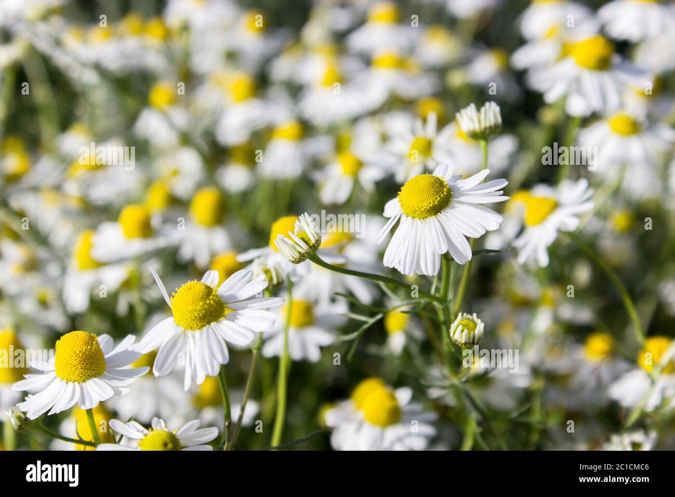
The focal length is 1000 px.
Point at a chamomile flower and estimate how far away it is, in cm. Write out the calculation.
Pixel: (208, 323)
Endpoints: (153, 365), (267, 284)
Size in pixels = sqrt((267 - 153)**2 + (365 - 284)**2) = 140 px
True size ~ 2.2 cm
Distance = focal length * true size / size in pixels = 1000 * 2.2 / 140 = 15.7 cm
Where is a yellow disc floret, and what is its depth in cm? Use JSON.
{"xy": [196, 305], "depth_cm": 15.9}
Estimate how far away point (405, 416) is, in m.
0.204
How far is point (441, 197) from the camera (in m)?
0.163
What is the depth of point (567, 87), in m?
0.236
